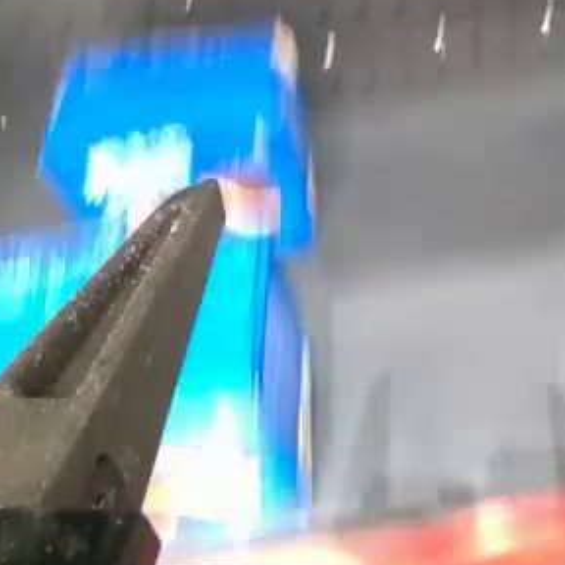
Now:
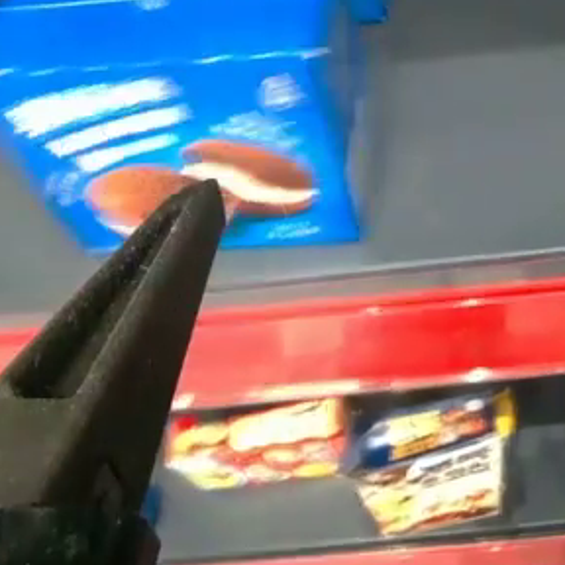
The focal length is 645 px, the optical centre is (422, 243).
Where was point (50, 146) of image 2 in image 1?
hidden
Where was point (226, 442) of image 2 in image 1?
out of view
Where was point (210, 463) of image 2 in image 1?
out of view
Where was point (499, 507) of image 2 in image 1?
out of view
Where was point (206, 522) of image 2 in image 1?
out of view
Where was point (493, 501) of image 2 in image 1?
out of view
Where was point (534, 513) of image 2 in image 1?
out of view
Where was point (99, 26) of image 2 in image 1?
hidden
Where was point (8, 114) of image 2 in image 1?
out of view
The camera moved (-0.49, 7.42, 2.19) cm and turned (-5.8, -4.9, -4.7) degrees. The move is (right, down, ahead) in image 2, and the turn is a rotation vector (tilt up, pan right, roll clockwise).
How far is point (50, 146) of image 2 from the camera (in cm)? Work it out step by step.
Same point in image 1: hidden, so can't triangulate
Depth: about 20.4 cm
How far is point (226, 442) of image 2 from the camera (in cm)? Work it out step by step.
Same point in image 1: out of view, so can't triangulate
Depth: about 52.8 cm
